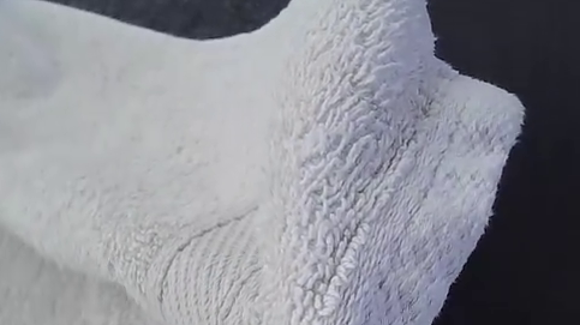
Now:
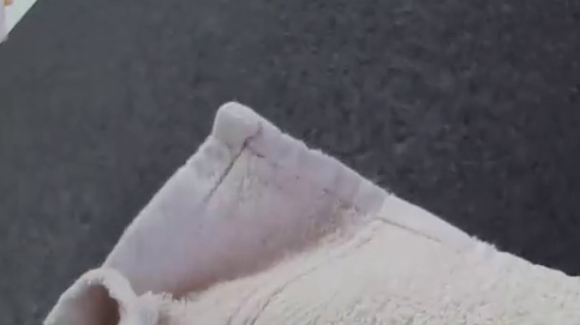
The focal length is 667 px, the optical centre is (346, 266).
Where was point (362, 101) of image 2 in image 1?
out of view
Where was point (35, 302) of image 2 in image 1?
out of view
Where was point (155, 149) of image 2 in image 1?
out of view
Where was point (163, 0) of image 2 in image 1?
out of view
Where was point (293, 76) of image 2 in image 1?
out of view
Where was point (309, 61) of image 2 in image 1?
out of view
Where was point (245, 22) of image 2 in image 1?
out of view
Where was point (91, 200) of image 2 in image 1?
out of view
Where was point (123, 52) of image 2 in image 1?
out of view
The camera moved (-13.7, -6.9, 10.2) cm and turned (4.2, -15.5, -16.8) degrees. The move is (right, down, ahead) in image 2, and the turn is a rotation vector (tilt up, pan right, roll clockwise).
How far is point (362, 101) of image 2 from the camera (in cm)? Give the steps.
In image 1: out of view, so can't triangulate
Estimated depth ~ 26.0 cm
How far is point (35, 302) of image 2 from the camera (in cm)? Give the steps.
In image 1: out of view, so can't triangulate
Estimated depth ~ 28.8 cm
